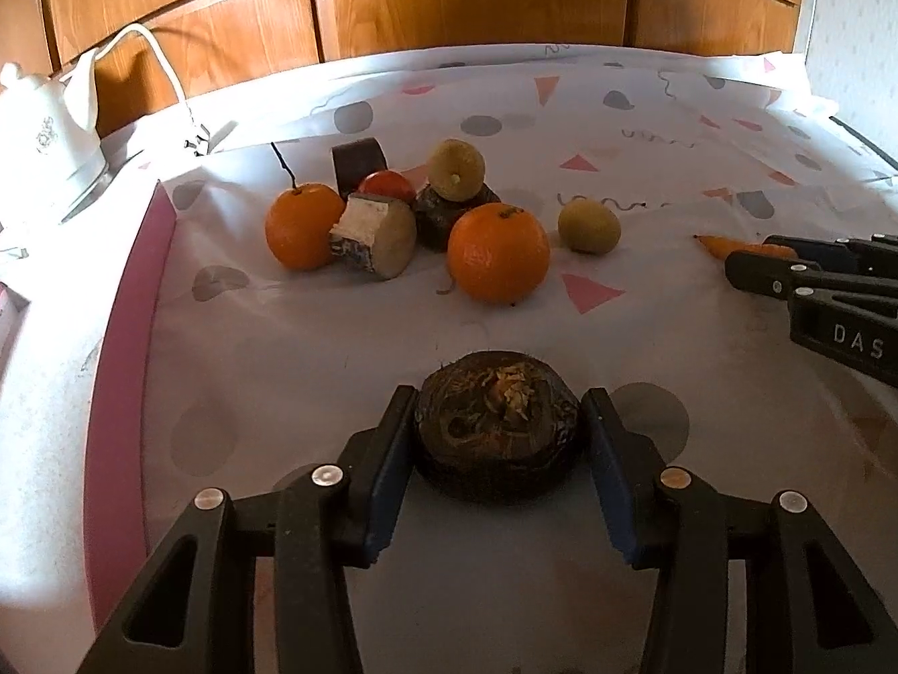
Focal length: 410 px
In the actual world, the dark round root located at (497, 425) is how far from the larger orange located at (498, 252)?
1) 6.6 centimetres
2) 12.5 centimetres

1) 6.6 centimetres

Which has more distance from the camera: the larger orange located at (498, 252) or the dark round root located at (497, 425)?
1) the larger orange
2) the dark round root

1) the larger orange

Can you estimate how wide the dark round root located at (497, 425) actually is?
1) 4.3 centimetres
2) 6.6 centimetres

1) 4.3 centimetres

